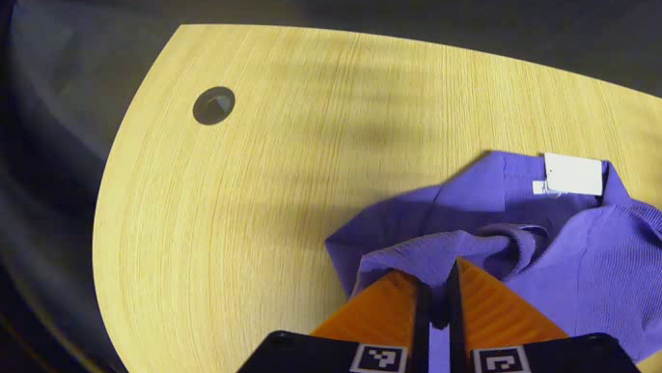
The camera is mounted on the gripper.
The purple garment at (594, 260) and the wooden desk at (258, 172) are 15.0 inches apart.
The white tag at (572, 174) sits 11.0 inches from the camera.
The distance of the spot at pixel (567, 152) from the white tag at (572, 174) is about 1.5 inches.
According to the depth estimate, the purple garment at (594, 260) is 9.3 inches from the camera.
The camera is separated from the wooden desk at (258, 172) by 12.8 inches.
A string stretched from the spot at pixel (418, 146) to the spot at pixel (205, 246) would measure 10.3 inches.
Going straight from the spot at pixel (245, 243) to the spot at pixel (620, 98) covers 22.6 inches.
